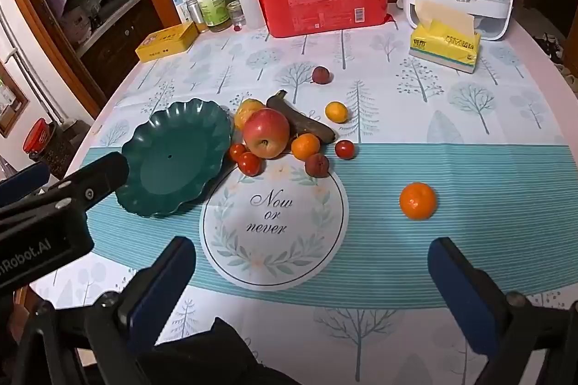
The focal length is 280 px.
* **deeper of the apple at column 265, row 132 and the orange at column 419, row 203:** The apple.
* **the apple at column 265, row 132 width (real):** 66 millimeters.
